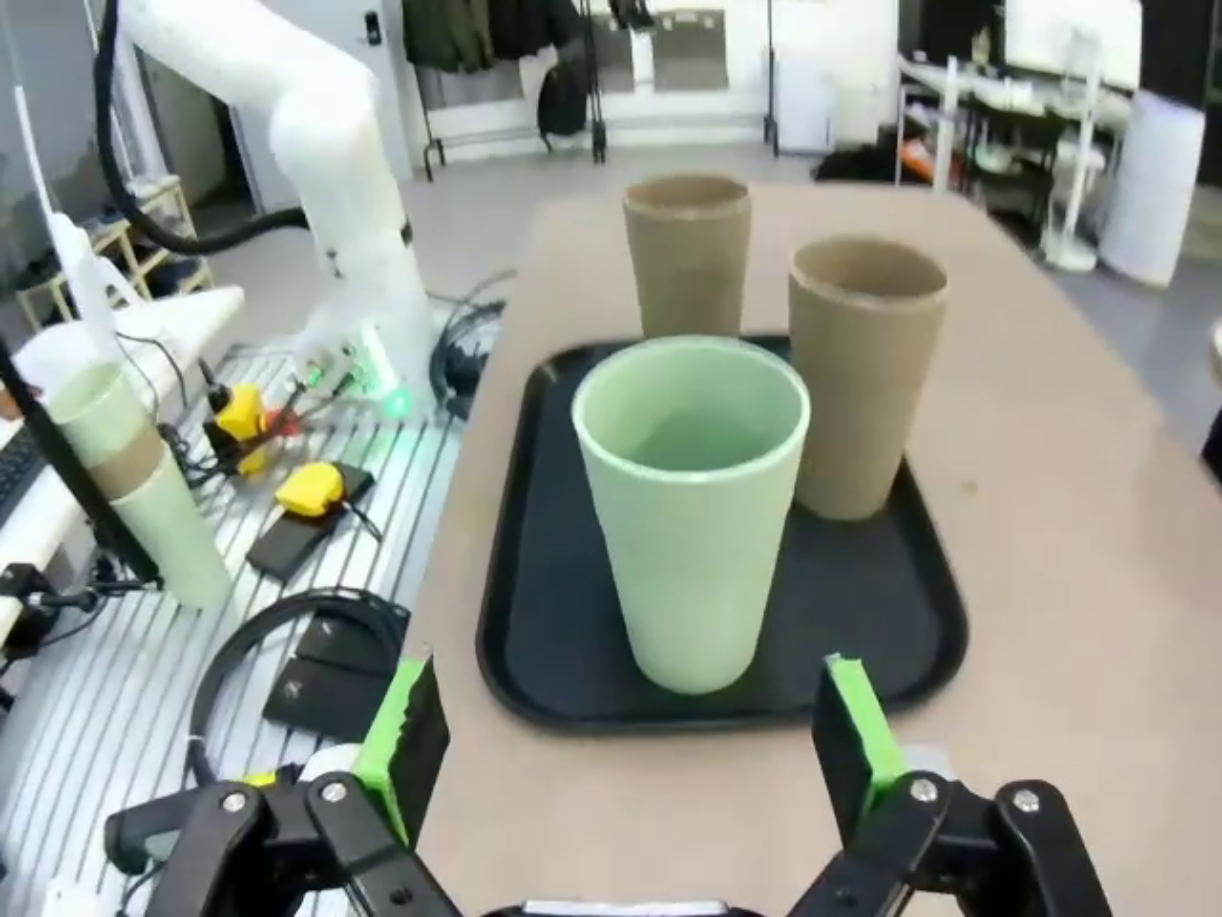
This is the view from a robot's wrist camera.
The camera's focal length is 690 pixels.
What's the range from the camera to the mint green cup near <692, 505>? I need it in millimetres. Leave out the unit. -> 229
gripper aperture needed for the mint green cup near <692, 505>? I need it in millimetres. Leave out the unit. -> 74
